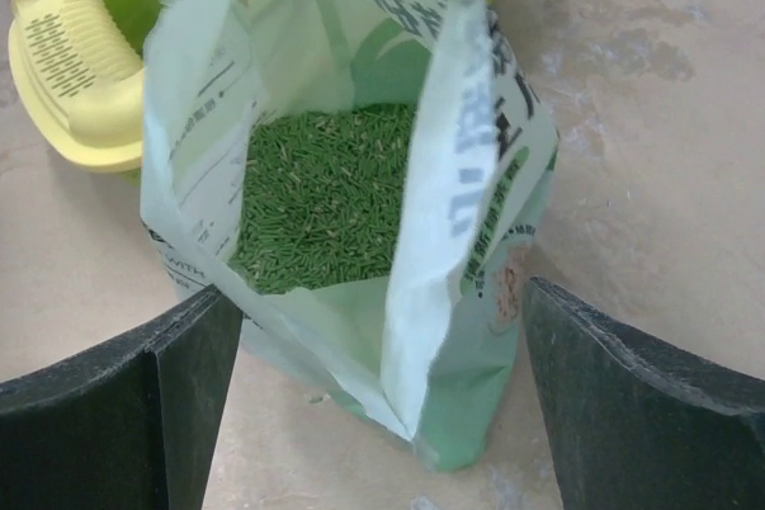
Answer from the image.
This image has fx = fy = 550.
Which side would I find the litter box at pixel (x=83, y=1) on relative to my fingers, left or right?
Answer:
Left
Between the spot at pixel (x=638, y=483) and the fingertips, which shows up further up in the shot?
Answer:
The fingertips
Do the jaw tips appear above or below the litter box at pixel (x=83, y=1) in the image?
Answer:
Below
